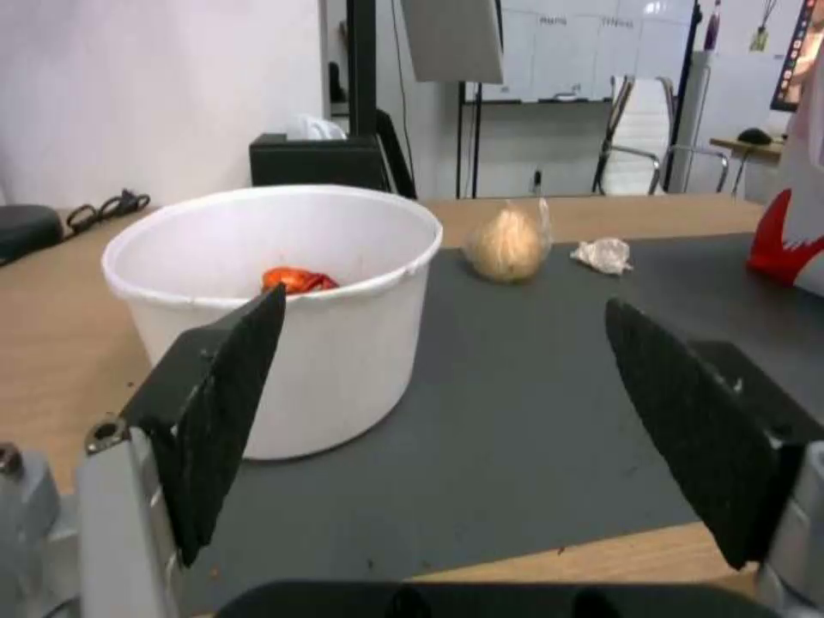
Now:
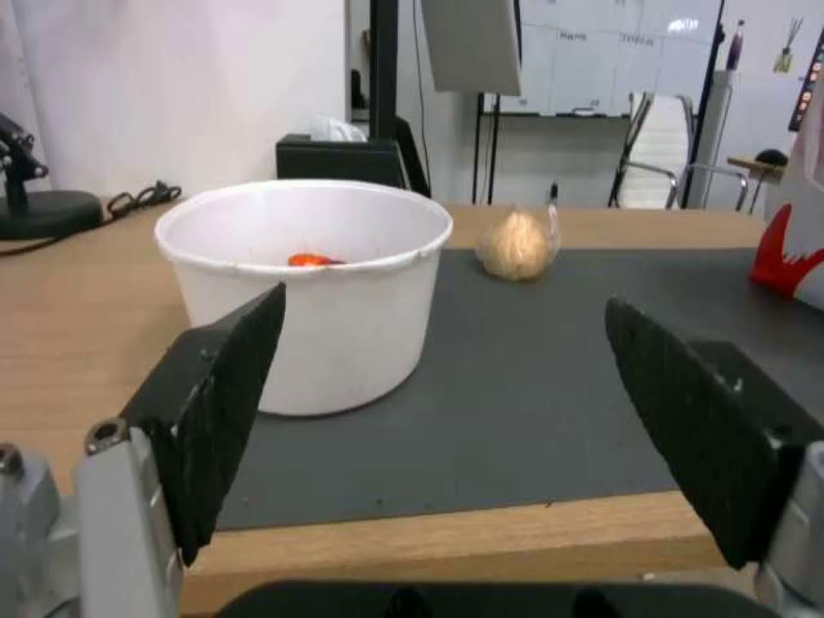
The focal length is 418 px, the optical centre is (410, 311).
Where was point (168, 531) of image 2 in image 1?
on the gripper
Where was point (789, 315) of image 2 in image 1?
[791, 305]
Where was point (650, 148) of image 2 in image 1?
[632, 131]
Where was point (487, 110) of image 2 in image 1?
[468, 99]
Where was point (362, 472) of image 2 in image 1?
[350, 524]
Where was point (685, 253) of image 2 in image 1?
[679, 242]
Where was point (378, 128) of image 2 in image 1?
[358, 123]
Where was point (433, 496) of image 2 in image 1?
[432, 549]
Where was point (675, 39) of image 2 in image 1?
[653, 20]
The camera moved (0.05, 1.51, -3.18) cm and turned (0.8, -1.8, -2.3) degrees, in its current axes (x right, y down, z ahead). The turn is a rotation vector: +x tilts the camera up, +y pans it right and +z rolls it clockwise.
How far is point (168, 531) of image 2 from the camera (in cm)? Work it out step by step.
Match in image 1: it moves with the camera, so can't triangulate
Estimated depth ≈ 7.7 cm
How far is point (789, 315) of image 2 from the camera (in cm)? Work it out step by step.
Match in image 1: (791, 305)
Lens distortion: small
Without the rotation = (791, 305) rotated by (-0.8, 1.8, 2.3) degrees = (816, 327)
Shift in x = 816 − 789 = 27 px
Pixels from centre = 816 − 410 = 406 px
Depth = (focal length × move right − pixels from centre × move ahead) ÷ shift = (418 × 0.05 − 406 × (-3.18)) ÷ 27 = (20.9 − (-1291.08)) ÷ 27 = 1311.98 ÷ 27 = 48.6 cm
